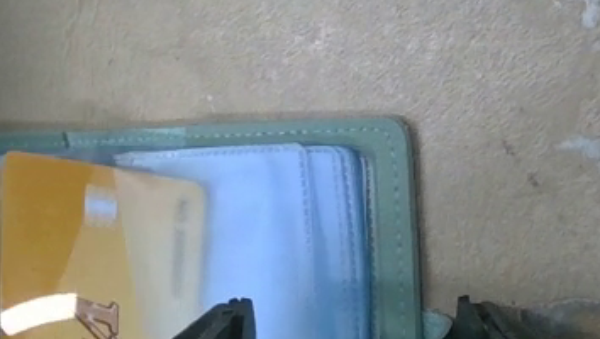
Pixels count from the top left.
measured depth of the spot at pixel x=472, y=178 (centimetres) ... 14.8
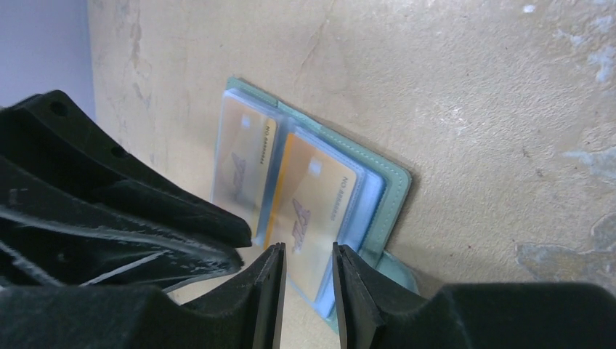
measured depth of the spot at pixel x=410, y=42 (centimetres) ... 13.3
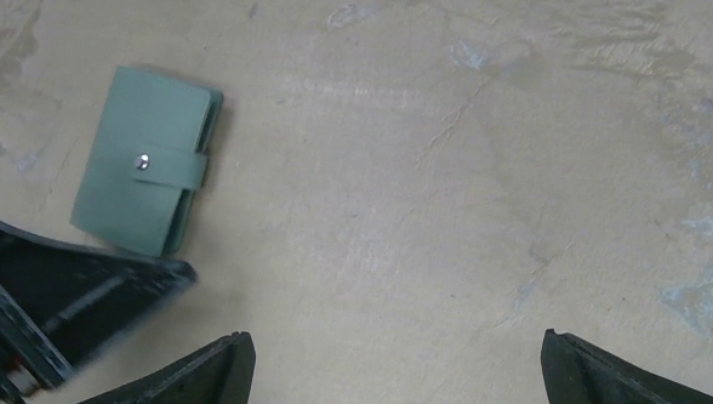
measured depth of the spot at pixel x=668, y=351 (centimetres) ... 23.9
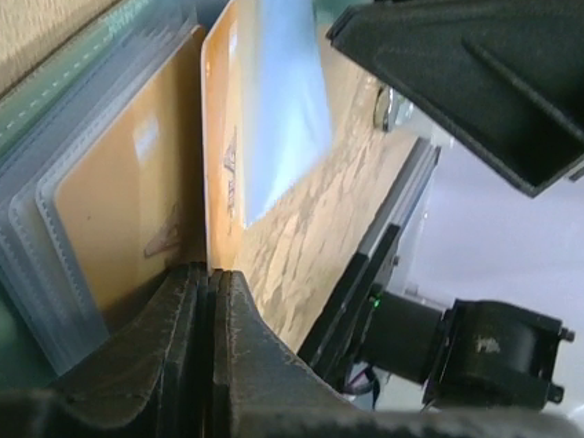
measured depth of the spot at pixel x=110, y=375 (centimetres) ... 8.0
